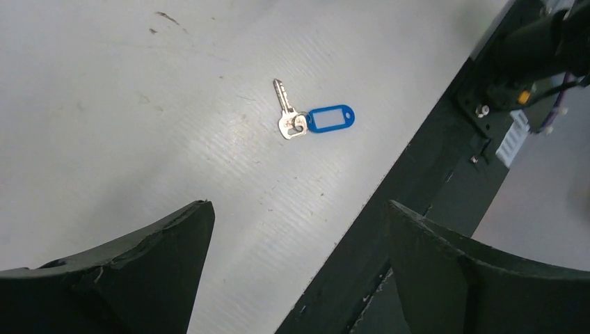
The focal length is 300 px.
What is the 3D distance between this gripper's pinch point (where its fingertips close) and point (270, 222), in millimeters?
114

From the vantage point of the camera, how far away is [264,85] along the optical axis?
0.26 metres

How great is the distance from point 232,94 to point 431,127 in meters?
0.21

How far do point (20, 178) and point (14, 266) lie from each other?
59mm

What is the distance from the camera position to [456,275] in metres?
0.08

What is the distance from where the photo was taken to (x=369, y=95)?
11.60 inches

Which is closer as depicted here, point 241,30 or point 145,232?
point 145,232

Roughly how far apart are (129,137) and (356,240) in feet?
0.69

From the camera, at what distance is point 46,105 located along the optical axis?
0.21 meters

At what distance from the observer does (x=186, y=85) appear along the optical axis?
9.39 inches

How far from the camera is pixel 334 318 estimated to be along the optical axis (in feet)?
0.91

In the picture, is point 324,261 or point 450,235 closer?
point 450,235

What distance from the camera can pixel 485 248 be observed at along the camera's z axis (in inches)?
3.41

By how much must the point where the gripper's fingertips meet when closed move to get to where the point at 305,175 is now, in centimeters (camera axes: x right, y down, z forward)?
(0.7, -1.2, 12.0)

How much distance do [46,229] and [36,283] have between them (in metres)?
0.20

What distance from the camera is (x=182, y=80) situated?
0.779 feet

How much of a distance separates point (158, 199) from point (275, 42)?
0.537 ft

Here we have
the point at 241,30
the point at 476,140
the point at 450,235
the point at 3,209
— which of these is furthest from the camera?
the point at 476,140

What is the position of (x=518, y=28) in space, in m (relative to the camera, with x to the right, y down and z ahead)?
(0.262, -0.168, 0.355)

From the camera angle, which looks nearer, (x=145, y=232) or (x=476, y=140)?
(x=145, y=232)

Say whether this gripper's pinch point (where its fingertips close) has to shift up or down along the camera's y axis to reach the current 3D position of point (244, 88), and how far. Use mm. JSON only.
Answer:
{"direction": "up", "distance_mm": 86}

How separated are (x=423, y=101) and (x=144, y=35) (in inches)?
10.49

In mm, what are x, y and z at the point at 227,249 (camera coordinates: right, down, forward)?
(-58, 65, 245)

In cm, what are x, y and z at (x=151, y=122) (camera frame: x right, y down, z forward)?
(-11.3, -3.6, 22.9)

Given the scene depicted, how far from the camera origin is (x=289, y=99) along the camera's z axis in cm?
26.7

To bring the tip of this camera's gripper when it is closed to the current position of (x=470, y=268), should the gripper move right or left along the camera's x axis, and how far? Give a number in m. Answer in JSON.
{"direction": "right", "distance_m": 0.043}

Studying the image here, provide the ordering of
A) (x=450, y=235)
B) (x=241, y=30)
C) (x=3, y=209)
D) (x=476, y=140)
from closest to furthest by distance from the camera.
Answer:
(x=450, y=235) < (x=3, y=209) < (x=241, y=30) < (x=476, y=140)
